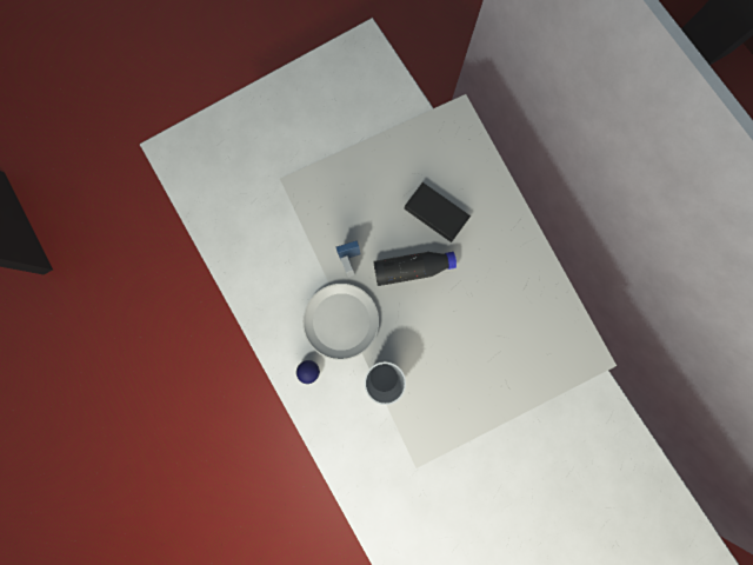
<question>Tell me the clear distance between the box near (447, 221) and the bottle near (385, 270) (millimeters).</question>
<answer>21</answer>
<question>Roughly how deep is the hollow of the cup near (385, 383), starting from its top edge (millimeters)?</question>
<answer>85</answer>
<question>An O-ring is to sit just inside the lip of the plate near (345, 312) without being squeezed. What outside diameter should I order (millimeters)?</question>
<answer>127</answer>
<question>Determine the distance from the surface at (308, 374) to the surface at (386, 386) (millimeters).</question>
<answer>134</answer>
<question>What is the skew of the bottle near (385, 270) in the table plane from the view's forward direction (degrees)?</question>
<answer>80</answer>
